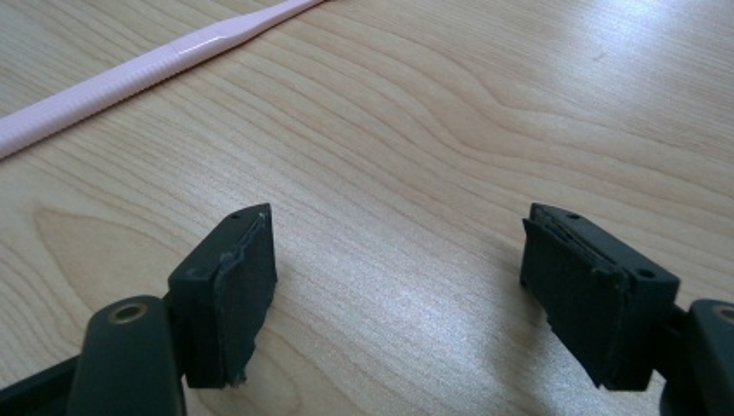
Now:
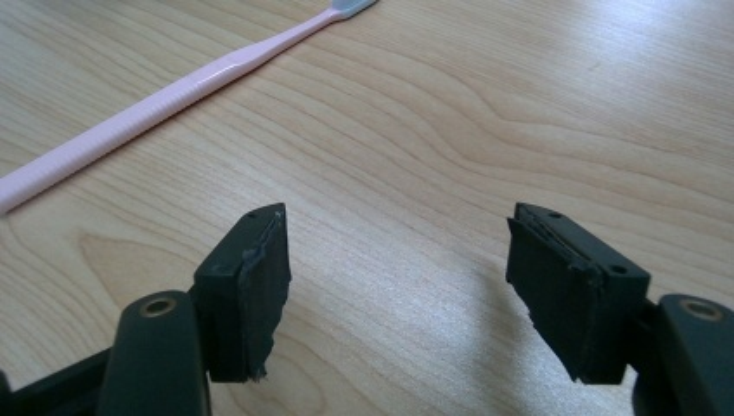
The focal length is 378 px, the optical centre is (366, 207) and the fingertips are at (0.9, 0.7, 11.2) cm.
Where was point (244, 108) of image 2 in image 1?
[228, 82]
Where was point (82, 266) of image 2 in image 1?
[35, 242]
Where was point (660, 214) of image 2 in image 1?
[666, 209]
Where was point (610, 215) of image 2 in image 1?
[614, 209]
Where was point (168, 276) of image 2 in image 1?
[133, 257]
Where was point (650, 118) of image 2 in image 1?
[656, 112]
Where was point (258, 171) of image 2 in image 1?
[239, 148]
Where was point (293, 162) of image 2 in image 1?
[278, 140]
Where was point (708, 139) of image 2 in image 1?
[715, 135]
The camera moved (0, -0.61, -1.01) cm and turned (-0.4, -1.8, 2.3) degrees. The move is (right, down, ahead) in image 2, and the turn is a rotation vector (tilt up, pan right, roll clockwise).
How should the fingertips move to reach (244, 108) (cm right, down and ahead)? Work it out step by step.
Match in image 1: (228, 82)
Lens distortion: small
With the camera's turn undone = (228, 82) rotated by (0.4, 1.8, -2.3) degrees = (236, 86)
Shift in y = 86 - 108 = -22 px
Pixels from centre = 86 - 207 = -121 px
Depth = (focal length × move down - pixels from centre × move ahead) / shift = (378 × (-0.61) - (-121) × (-1.01)) / (-22) = (-230.58 - 122.21) / (-22) = -352.79 / (-22) = 16.0 cm
Right of the camera = (x - centre x) × depth / focal length = (244 - 366) × 16.0 / 378 = -5.2 cm
Down from the camera = (y - centre y) × depth / focal length = (108 - 207) × 16.0 / 378 = -4.2 cm
From the fingertips = (right, down, depth) - fingertips = (-5.2, -4.2, 16.0) - (0.9, 0.7, 11.2) = (-6.1, -4.9, 4.8) cm
Between the fingers? no
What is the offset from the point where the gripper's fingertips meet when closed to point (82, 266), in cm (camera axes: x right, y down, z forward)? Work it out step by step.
Match in image 1: (35, 242)
Lens distortion: small
With the camera's turn undone = (35, 242) rotated by (0.4, 1.8, -2.3) degrees = (57, 251)
Shift in x = 57 - 82 = -25 px
Pixels from centre = 57 - 366 = -309 px
Depth = (focal length × move right - pixels from centre × move ahead) / shift = (378 × 0 - (-309) × (-1.01)) / (-25) = (0 - 312.09) / (-25) = -312.09 / (-25) = 12.5 cm
Right of the camera = (x - centre x) × depth / focal length = (82 - 366) × 12.5 / 378 = -9.4 cm
Down from the camera = (y - centre y) × depth / focal length = (266 - 207) × 12.5 / 378 = 2.0 cm
From the fingertips = (right, down, depth) - fingertips = (-9.4, 2.0, 12.5) - (0.9, 0.7, 11.2) = (-10.3, 1.3, 1.3) cm
Between the fingers? no
